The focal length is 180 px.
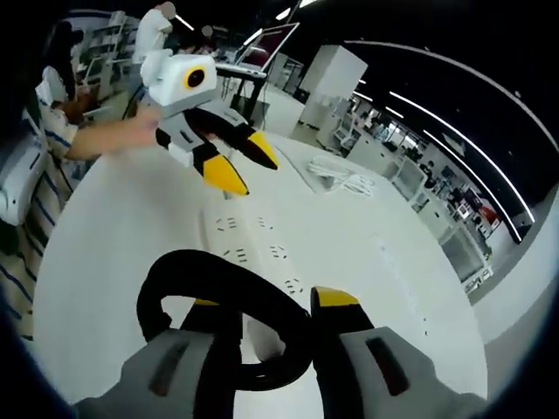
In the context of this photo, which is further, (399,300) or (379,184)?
(379,184)

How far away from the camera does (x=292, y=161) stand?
0.495 m

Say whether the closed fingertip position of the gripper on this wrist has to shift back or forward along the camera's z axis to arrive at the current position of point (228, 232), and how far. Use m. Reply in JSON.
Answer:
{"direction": "forward", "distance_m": 0.111}

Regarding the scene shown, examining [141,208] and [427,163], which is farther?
[427,163]

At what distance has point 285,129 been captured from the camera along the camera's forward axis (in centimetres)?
205.5

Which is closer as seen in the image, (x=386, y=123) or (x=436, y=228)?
(x=436, y=228)

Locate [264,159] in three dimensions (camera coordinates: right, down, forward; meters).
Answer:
(-0.016, -0.058, 0.208)

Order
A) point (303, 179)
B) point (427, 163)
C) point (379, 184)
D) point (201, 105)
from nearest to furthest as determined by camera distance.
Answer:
1. point (201, 105)
2. point (303, 179)
3. point (379, 184)
4. point (427, 163)

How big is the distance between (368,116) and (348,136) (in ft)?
7.986

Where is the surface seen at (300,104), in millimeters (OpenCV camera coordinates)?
(252, -1205, 1878)

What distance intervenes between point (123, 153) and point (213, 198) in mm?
209

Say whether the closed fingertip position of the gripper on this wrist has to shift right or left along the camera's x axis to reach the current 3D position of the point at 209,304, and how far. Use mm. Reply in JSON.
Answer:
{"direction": "left", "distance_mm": 45}

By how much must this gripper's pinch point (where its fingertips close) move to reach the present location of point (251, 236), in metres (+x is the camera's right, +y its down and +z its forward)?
(-0.048, -0.018, 0.118)

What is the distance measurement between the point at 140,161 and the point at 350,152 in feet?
10.002

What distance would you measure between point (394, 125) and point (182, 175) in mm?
5575

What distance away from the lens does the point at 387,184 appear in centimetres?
82.4

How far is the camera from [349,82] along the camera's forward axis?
11.482 feet

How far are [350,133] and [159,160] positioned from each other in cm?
320.2

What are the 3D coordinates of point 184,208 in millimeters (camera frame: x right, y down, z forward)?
(-131, -1, 237)

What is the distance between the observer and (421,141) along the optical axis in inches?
140.32

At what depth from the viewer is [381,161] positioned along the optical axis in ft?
7.557

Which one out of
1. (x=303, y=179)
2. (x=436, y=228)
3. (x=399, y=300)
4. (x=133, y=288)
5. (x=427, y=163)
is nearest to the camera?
(x=133, y=288)

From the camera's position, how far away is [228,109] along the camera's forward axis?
0.668ft

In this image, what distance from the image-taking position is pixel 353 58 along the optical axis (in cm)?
310.1

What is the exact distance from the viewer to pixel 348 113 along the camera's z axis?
3.156 meters

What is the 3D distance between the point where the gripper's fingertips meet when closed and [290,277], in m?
0.100

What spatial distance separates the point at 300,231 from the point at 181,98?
25.9cm
